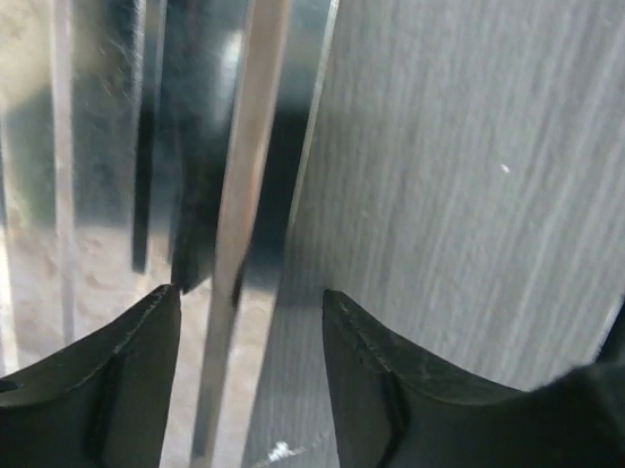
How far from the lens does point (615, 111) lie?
13.3cm

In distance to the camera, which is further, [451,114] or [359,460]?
[451,114]

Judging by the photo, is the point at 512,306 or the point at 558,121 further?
the point at 512,306

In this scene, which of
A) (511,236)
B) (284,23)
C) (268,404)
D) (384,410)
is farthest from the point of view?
(268,404)

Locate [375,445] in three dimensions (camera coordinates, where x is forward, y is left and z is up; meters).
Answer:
(0.083, -0.010, -0.035)

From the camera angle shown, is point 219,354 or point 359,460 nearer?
point 359,460

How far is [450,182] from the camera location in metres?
0.139

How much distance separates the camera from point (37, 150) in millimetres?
129

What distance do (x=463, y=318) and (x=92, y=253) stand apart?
0.118m

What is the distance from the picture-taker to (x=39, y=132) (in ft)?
0.415

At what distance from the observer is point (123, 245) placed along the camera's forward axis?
143 mm

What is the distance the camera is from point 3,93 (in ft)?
0.398

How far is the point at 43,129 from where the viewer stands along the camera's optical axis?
0.126 metres

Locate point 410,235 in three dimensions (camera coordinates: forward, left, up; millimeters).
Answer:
(146, -28, -1)

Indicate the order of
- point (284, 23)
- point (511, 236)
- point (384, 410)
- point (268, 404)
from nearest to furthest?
point (384, 410)
point (284, 23)
point (511, 236)
point (268, 404)

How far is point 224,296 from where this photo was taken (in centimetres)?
15.2

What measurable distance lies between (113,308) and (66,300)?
0.016 meters

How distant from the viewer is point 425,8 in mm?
120

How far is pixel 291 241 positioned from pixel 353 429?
0.060 m

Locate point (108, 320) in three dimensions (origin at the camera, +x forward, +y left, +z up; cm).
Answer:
(15.5, 6.7, -2.9)

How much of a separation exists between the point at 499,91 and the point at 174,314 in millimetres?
104

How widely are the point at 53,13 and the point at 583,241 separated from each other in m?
0.156

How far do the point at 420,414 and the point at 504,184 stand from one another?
9.5 centimetres
